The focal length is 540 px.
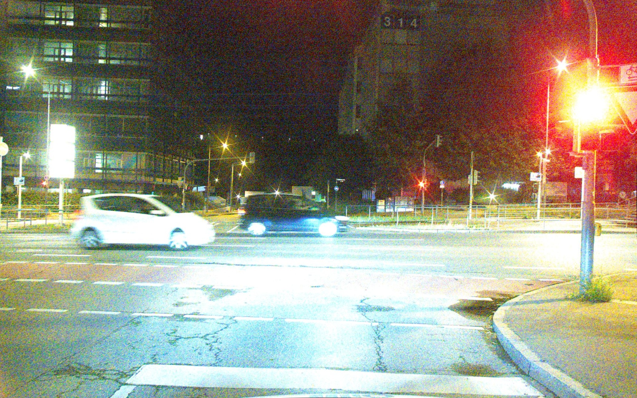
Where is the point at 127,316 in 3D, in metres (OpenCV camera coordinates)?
(-2.50, 1.47, 6.83)

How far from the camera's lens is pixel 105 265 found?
11901 mm

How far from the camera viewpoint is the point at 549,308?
309 inches

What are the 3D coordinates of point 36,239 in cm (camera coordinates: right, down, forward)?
(-1087, 158, 2032)

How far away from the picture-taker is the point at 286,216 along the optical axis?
2092cm

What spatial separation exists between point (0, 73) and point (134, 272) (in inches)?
2337

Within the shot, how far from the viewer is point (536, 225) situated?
2807 cm

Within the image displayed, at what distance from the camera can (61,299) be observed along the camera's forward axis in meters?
7.89

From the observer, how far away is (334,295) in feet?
28.8

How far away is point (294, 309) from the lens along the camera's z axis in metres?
7.56

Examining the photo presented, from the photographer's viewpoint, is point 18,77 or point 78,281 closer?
point 78,281

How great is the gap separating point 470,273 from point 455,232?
11362mm

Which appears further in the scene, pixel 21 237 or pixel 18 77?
pixel 18 77

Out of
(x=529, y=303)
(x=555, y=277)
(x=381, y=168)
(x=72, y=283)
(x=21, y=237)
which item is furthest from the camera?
(x=381, y=168)

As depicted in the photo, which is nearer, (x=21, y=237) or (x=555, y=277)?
(x=555, y=277)

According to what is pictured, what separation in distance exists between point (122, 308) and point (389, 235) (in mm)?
15142

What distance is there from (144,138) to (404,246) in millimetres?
47765

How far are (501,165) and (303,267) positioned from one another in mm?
44435

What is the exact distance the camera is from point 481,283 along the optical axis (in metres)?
10.6

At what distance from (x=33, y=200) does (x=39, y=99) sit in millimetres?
11766

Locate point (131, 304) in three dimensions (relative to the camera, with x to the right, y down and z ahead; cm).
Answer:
(-276, 149, 769)

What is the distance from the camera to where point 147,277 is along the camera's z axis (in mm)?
10079

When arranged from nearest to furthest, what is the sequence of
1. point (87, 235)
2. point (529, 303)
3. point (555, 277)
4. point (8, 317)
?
point (8, 317), point (529, 303), point (555, 277), point (87, 235)
